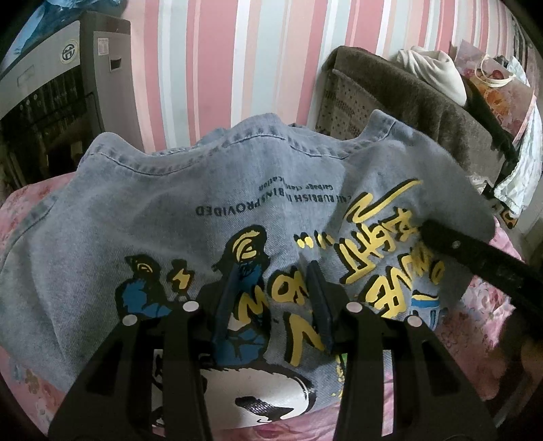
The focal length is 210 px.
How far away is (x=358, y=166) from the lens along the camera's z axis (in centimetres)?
18.0

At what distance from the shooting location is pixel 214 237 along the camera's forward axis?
0.415ft

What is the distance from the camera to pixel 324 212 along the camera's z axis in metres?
0.15

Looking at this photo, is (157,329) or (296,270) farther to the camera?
(296,270)

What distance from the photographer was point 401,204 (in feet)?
0.48

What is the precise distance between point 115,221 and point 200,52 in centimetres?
61.2

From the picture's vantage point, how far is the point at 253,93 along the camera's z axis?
0.61 m

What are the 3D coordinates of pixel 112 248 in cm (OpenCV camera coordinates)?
(-10.0, 1.9, 10.4)

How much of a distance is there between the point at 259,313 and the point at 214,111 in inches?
27.03

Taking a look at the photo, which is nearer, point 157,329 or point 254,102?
point 157,329

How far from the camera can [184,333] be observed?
6.1 cm

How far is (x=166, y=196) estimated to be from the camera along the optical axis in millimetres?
140

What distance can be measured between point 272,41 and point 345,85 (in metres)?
0.27

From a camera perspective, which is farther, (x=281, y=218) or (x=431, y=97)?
(x=431, y=97)

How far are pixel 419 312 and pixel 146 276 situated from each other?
178mm

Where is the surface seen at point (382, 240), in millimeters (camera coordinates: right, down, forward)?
(77, 15, 130)

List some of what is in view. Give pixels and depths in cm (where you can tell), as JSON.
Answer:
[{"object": "pale blue denim jacket", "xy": [143, 204], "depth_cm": 13.9}, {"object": "glossy pink floral-print quilt", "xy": [475, 326]}]

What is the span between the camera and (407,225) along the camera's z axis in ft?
0.46
